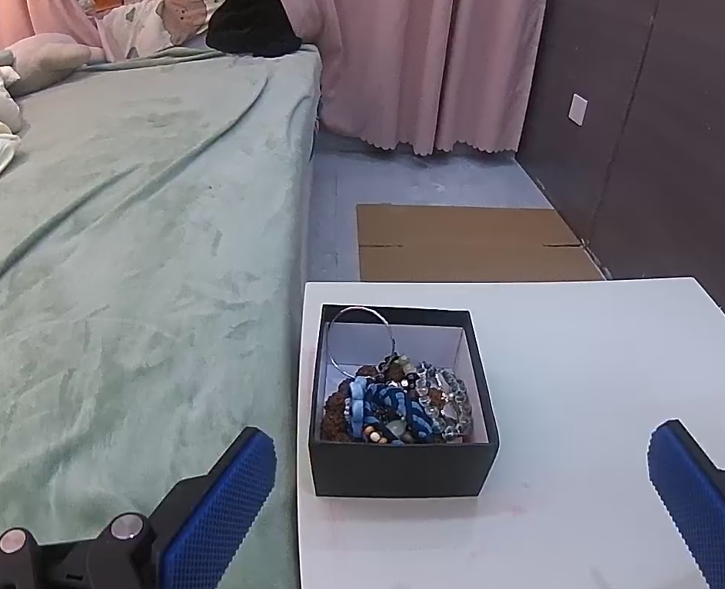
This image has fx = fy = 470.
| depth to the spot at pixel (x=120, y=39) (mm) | 1451 |
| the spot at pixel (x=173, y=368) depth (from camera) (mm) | 356 |
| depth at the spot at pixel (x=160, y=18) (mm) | 1433 |
